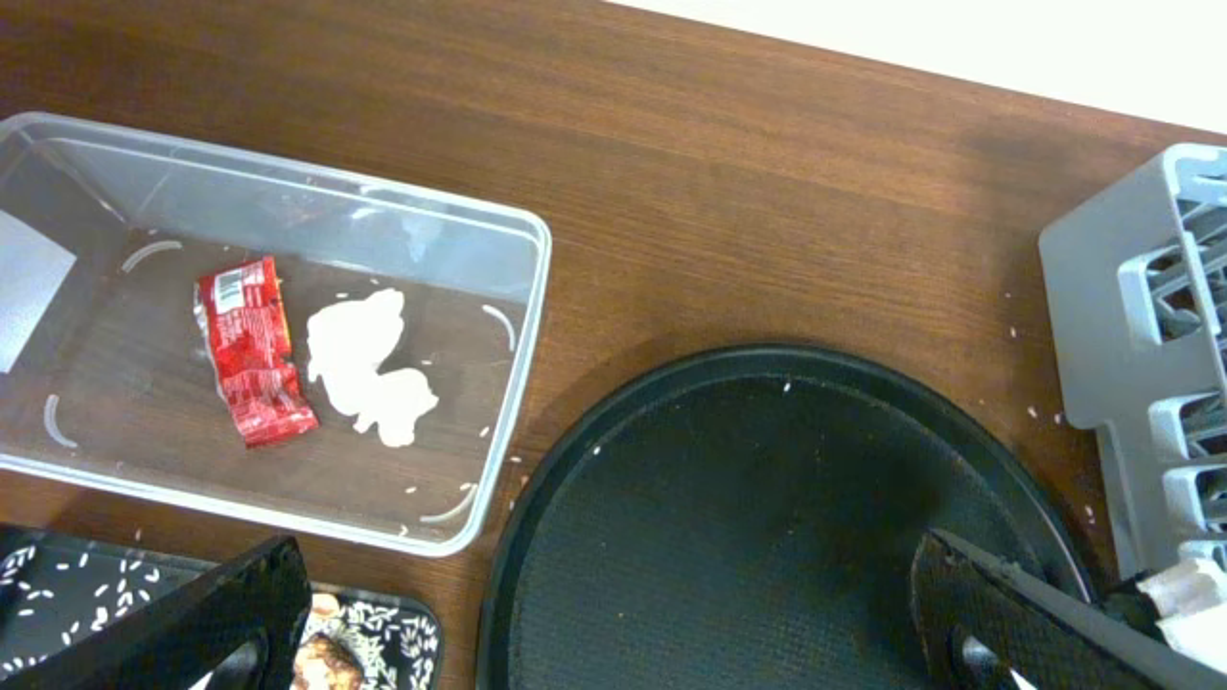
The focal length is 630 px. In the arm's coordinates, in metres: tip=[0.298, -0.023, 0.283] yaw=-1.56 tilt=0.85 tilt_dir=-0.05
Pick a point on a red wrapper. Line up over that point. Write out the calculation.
Red wrapper: pixel (240, 315)
Where the gripper would land: (575, 595)
Gap right in the picture ≈ -0.218 m
Gap up in the picture ≈ 0.161 m
Picture right, in the arm's axes = (cos(yaw), sin(yaw)) = (cos(-1.56), sin(-1.56)) = (0.011, -1.000)
Picture up, in the arm's axes = (-sin(yaw), cos(yaw)) = (1.000, 0.011)
Move = gap right × picture right + gap up × picture up = -0.218 × (0.011, -1.000) + 0.161 × (1.000, 0.011) = (0.159, 0.220) m
New position = tip + move = (0.298, -0.023) + (0.159, 0.220) = (0.457, 0.197) m
Distance to move = √(0.159² + 0.220²) = 0.271 m
Lined up before the move (within 0.02 m)? 0.271 ≥ 0.02, so no
